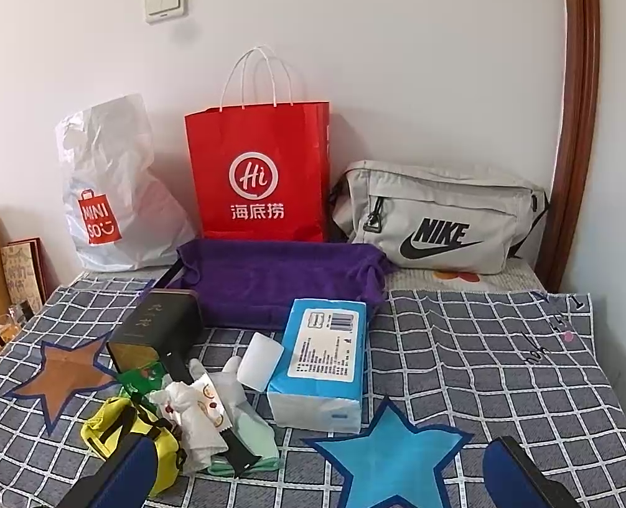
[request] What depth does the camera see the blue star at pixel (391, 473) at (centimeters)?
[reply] 30.1
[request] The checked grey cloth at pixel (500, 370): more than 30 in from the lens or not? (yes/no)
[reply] no
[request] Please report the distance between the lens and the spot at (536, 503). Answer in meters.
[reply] 0.063
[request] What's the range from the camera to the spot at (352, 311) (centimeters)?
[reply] 44.4
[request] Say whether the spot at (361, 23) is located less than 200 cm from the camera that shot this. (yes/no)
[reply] yes
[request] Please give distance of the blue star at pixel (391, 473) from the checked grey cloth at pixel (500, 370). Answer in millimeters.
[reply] 203
